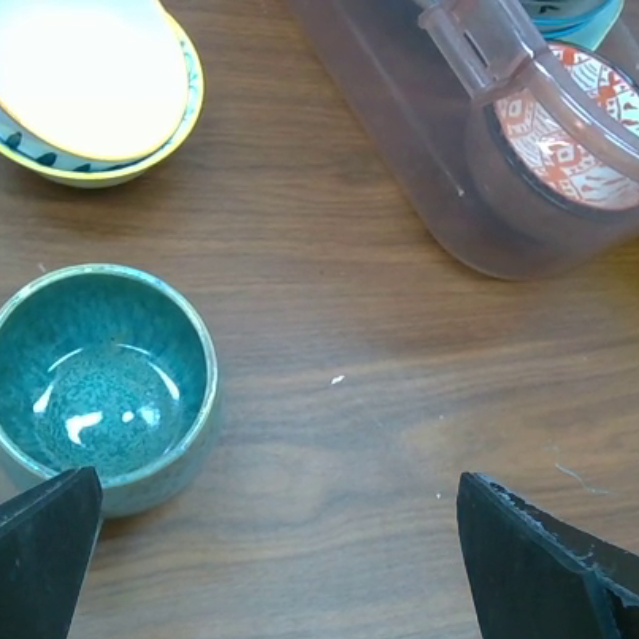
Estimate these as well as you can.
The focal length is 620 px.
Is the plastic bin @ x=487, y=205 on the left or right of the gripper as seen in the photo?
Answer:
Easy: right.
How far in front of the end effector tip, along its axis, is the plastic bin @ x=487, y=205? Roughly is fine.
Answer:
Roughly 23 centimetres ahead of the tips.
